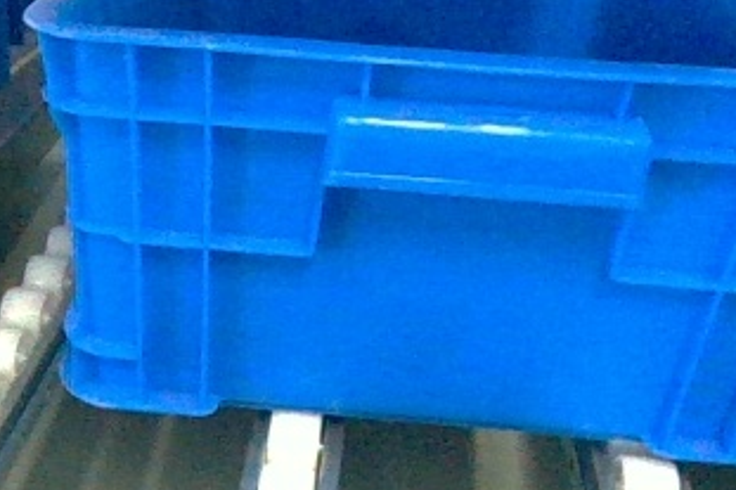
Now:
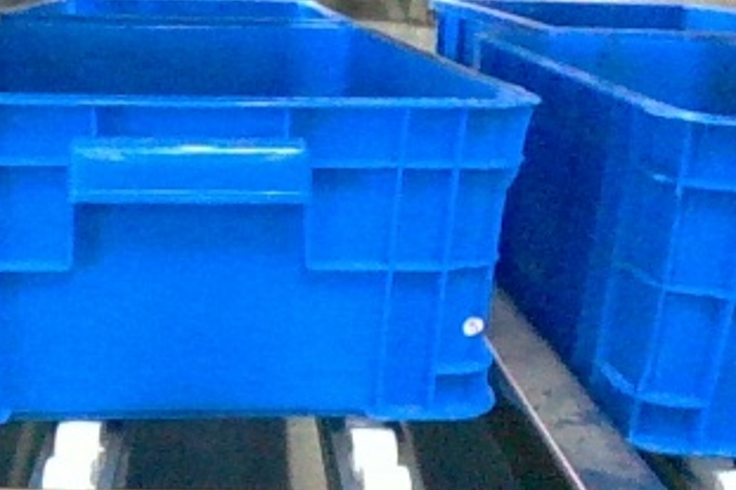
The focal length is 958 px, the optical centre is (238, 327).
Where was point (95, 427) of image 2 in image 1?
[315, 422]
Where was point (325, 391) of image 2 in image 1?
[599, 415]
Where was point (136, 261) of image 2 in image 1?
[393, 252]
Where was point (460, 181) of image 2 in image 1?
out of view
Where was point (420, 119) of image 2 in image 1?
out of view
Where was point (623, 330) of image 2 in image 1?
out of view
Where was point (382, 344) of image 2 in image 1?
[687, 373]
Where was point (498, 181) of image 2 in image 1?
out of view
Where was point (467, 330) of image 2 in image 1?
out of view
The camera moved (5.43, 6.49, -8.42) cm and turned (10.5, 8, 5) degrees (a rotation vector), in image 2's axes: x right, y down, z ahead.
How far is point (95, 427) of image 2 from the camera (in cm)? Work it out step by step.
In image 1: (315, 422)
Lens distortion: small
Corrected for the turn = (315, 422) rotated by (-10.5, -8, -5) degrees = (197, 603)
Shift in y = 603 - 427 = 176 px
Pixels from centre = 603 - 327 = 276 px
Depth = (focal length * move down - pixels from centre * move ahead) / shift = (958 * 6.49 - 276 * (-8.42)) / 176 = (6217.42 - (-2323.92)) / 176 = 8541.34 / 176 = 48.5 cm
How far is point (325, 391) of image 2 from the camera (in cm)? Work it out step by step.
In image 1: (599, 415)
Lens distortion: small
Corrected for the turn = (599, 415) rotated by (-10.5, -8, -5) degrees = (475, 563)
Shift in y = 563 - 391 = 172 px
Pixels from centre = 563 - 327 = 236 px
Depth = (focal length * move down - pixels from centre * move ahead) / shift = (958 * 6.49 - 236 * (-8.42)) / 172 = (6217.42 - (-1987.12)) / 172 = 8204.54 / 172 = 47.7 cm
